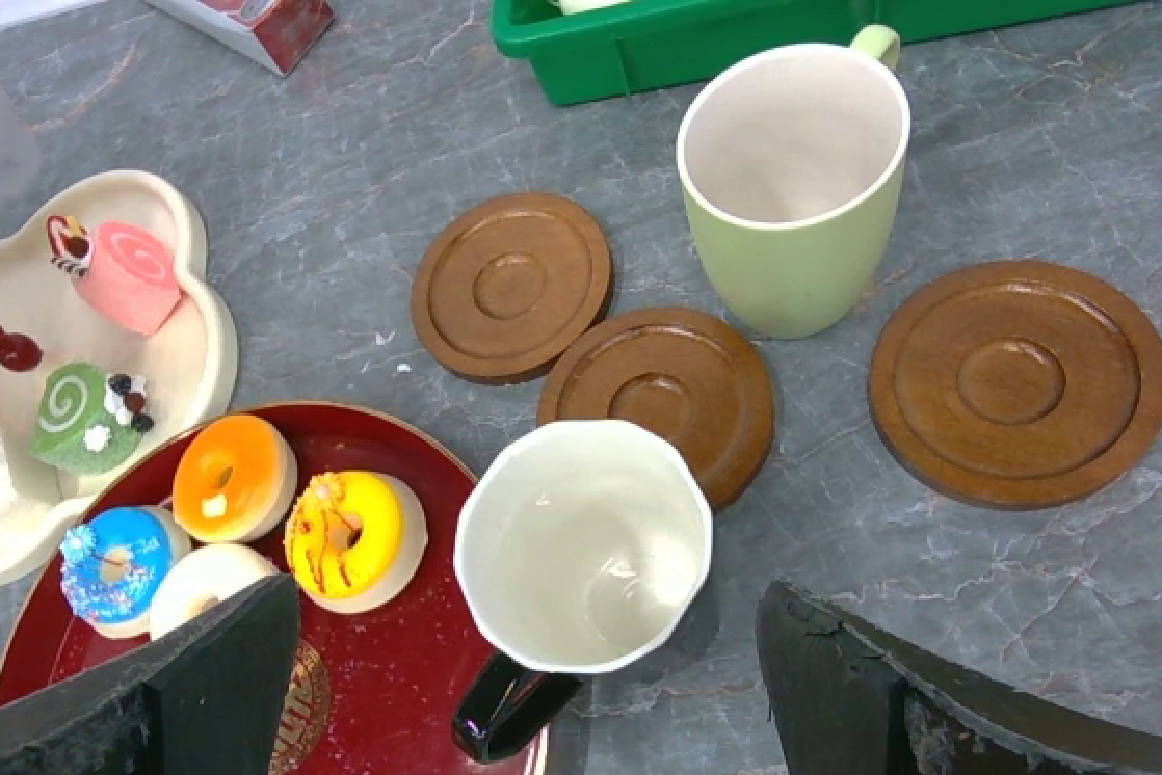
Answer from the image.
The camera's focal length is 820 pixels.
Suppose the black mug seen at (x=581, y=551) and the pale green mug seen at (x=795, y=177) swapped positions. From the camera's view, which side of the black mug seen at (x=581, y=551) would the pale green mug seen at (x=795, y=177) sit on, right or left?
left
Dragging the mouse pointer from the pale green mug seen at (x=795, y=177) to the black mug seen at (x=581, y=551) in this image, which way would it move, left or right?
left
